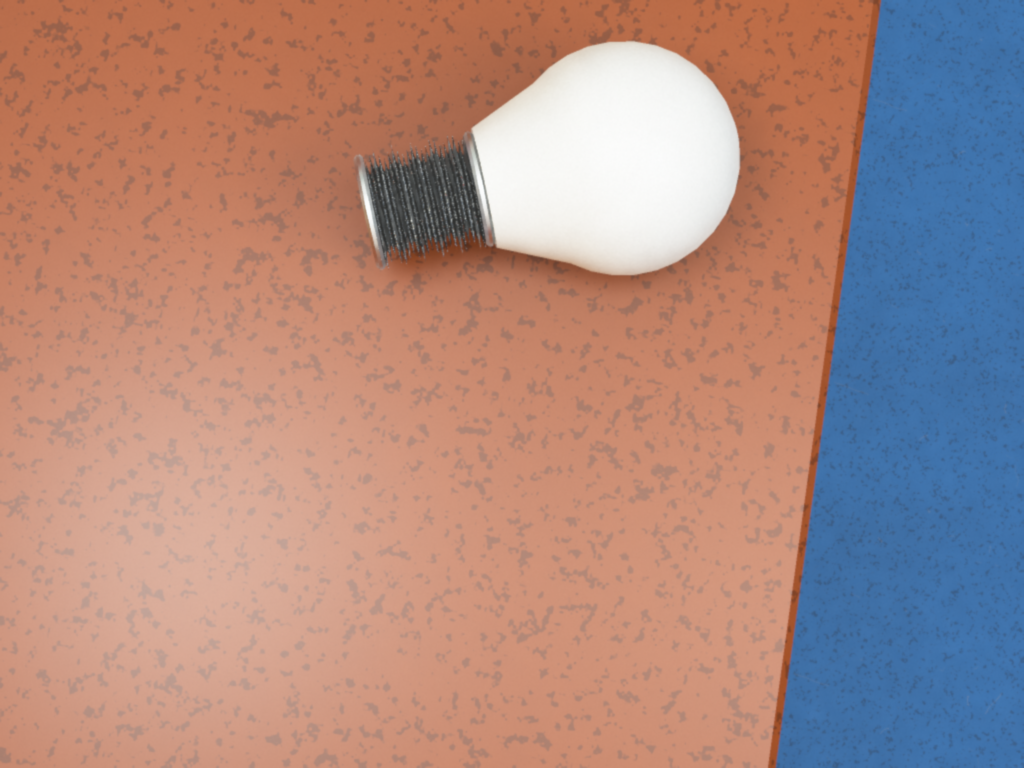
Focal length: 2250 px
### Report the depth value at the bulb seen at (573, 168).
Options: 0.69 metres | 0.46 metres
0.46 metres

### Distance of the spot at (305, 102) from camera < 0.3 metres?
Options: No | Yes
No

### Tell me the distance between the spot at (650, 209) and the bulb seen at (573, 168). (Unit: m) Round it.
0.02 metres.

